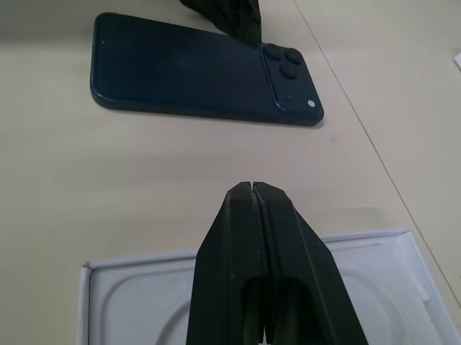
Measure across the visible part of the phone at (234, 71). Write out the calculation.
Physical size ≈ 15.8 cm
Opposite edges: (92, 59), (311, 78)
Size in pixels = √((311 - 92)² + (78 - 59)²) = 220 px
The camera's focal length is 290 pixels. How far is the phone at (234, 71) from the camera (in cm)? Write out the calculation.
Distance = focal length × physical size / size in pixels = 290 × 15.8 / 220 = 20.8 cm
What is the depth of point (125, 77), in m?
0.171
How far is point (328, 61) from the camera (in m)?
0.265
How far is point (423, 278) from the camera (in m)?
0.164
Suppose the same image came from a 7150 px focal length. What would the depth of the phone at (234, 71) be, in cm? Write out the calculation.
Distance = focal length × physical size / size in pixels = 7150 × 15.8 / 220 = 513.5 cm
